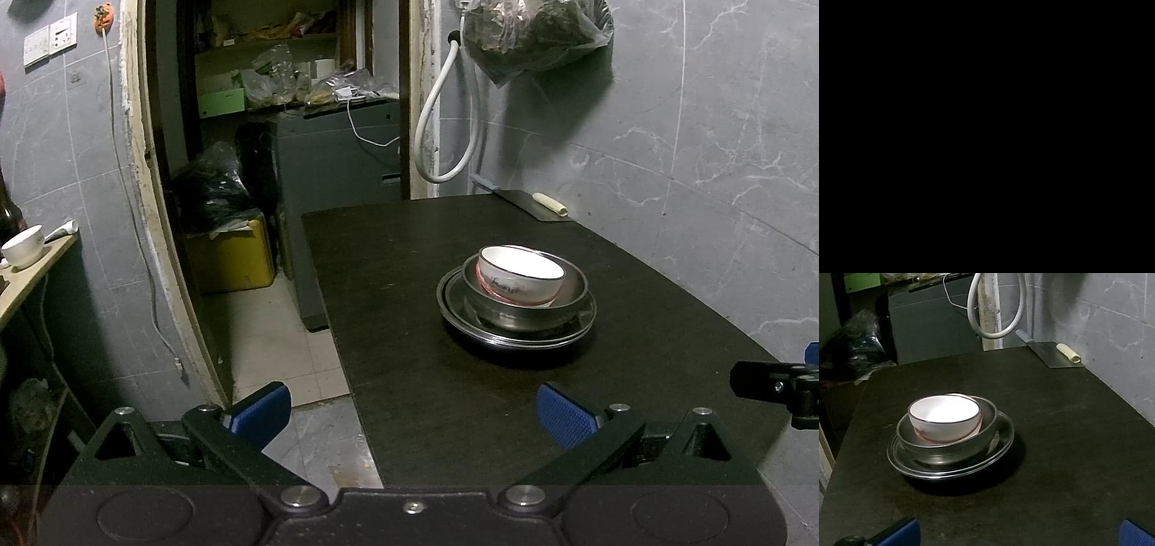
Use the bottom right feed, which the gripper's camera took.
**How distant is the bench at 1100,422 from the pale handle at 1069,354? Tell me briefly.**
~26.8 cm

**Find the depth of the steel plate at 1003,445. Tell me briefly.**
I'd say 35.9 cm.

**From the camera, how far is the bench at 1100,422? Tell me briefly.**
The depth is 43.9 cm.

**Would the pale handle at 1069,354 be more than 93 cm from the camera in this shot? Yes or no?**
no

